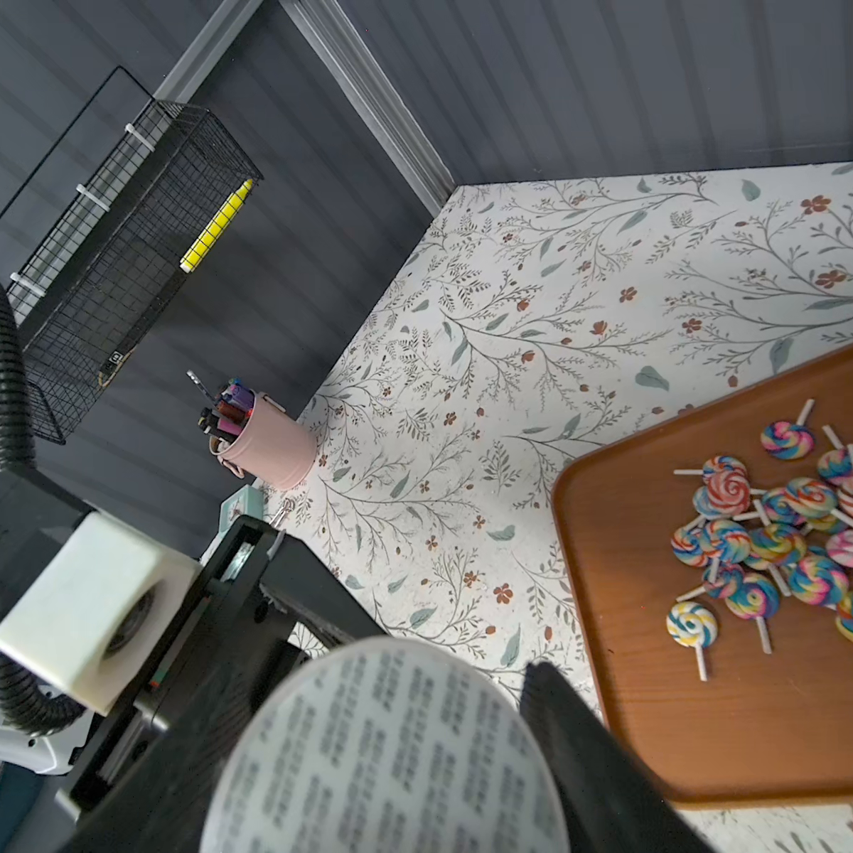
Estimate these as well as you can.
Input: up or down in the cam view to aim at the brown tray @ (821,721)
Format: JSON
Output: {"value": "down"}
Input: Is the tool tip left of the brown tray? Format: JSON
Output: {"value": true}
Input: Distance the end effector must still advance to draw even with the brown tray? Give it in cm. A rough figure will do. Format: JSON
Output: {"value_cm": 10}
